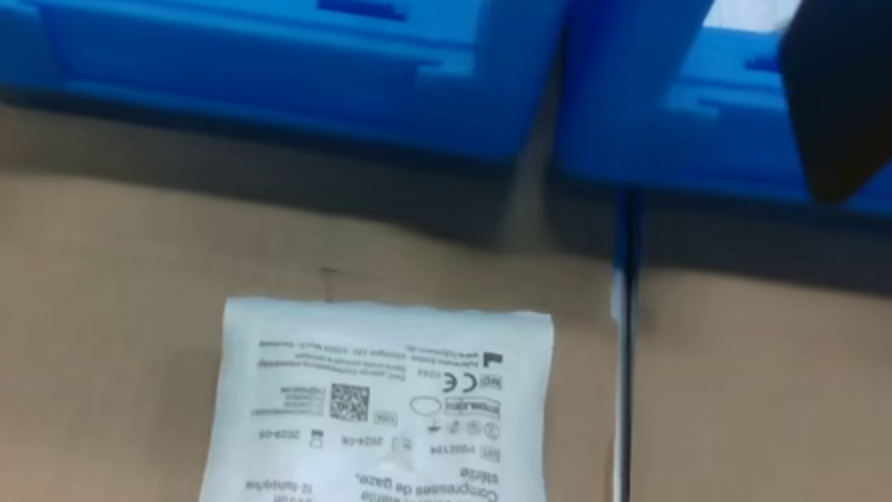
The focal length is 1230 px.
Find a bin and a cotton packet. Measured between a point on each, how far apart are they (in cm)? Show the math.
Bin: at (249, 41), depth ≈ 28.3 cm
Cotton packet: at (371, 491), depth ≈ 24.9 cm
Gap in the image plane ≈ 9.9 cm
Depth gap = 28.3 - 24.9 = 3.4 cm
Total distance = sqrt(gap in the image plane^2 + depth gap^2) = sqrt(9.9^2 + 3.4^2) = 10.5 cm
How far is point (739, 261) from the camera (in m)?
0.316
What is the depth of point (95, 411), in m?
0.287
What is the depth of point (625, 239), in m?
0.321
